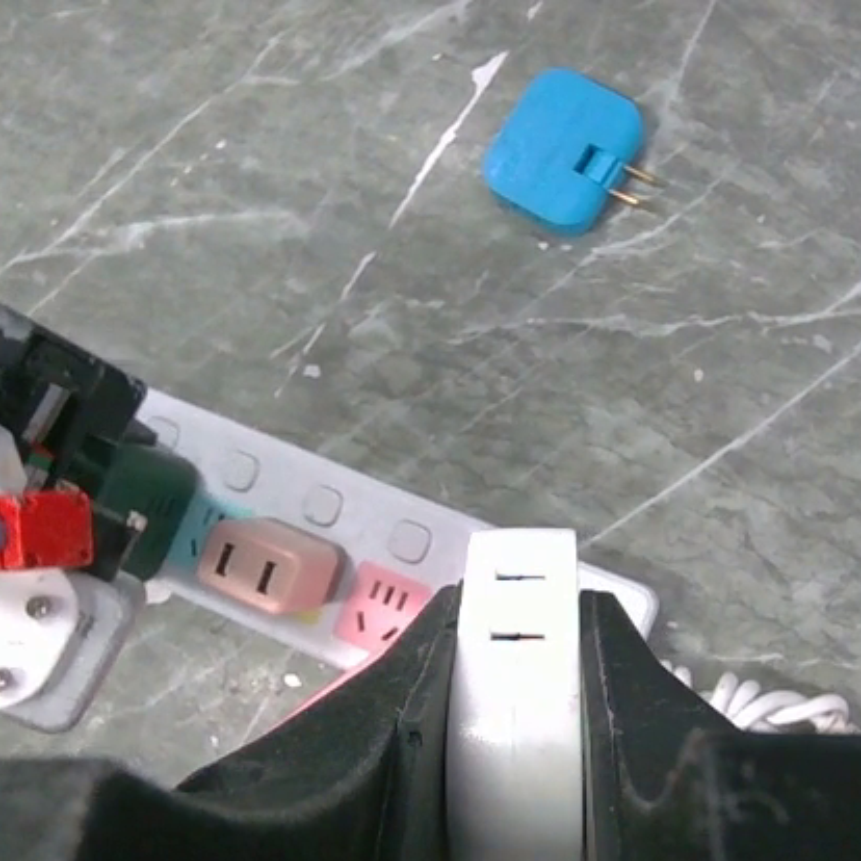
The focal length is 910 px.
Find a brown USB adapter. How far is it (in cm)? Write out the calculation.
Location: (273, 562)
Endpoints: (208, 541), (332, 590)
Apparent size = sqrt((332 - 208)^2 + (590 - 541)^2) = 133 px
True size: about 4.9 cm
Distance from the camera = focal length * true size / apparent size = 910 * 4.9 / 133 = 33.5 cm
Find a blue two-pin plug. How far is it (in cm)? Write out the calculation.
Location: (566, 146)
Endpoints: (536, 221), (613, 93)
Apparent size = sqrt((613 - 536)^2 + (221 - 93)^2) = 149 px
True size: about 6.7 cm
Distance from the camera = focal length * true size / apparent size = 910 * 6.7 / 149 = 40.9 cm
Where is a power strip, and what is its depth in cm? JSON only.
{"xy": [400, 535], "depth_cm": 37.5}
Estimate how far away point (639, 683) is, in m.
0.100
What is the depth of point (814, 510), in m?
0.381
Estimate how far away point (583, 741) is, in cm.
11.4
